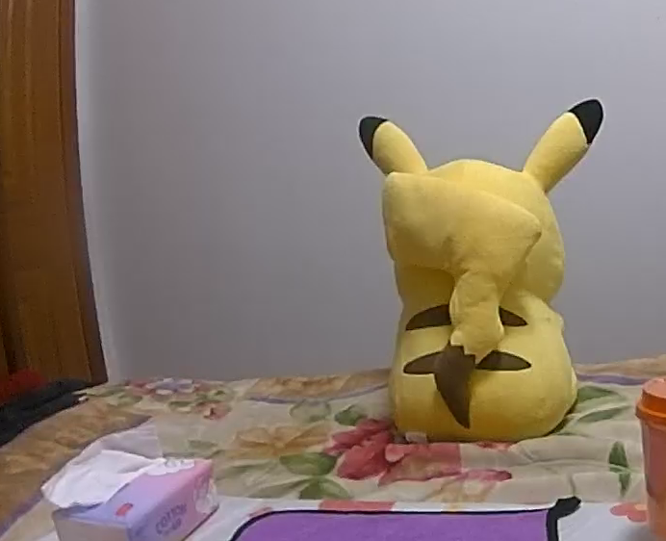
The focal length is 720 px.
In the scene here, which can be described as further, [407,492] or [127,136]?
[127,136]

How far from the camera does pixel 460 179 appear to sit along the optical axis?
34.68 inches

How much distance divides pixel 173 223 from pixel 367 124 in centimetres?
118.0

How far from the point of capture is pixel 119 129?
2174mm

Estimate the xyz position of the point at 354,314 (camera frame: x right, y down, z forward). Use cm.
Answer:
(6.0, 12.1, 199.2)

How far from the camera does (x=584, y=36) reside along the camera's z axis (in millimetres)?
1724

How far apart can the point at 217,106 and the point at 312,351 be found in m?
0.773

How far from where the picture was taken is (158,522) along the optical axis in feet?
1.962

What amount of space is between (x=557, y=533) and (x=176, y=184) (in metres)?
1.781

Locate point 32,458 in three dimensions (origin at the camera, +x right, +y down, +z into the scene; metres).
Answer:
(-0.428, 0.238, 0.904)

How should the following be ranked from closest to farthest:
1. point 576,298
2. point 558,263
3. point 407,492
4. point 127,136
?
1. point 407,492
2. point 558,263
3. point 576,298
4. point 127,136

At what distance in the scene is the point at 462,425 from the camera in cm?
84.1

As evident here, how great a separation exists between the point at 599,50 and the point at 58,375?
1.768 meters

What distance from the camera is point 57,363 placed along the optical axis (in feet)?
6.690

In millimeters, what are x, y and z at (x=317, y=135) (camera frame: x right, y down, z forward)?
(-53, -376, 1972)

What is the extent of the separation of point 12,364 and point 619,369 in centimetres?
102.7

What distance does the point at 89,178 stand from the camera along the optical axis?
2.231m

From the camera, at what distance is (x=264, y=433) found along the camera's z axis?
40.52 inches

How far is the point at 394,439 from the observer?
0.927 meters

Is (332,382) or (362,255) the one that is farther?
(362,255)

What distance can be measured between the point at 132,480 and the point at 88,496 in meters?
0.048

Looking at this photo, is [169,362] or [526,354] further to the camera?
[169,362]

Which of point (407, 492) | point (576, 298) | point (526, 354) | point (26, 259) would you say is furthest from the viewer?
point (26, 259)
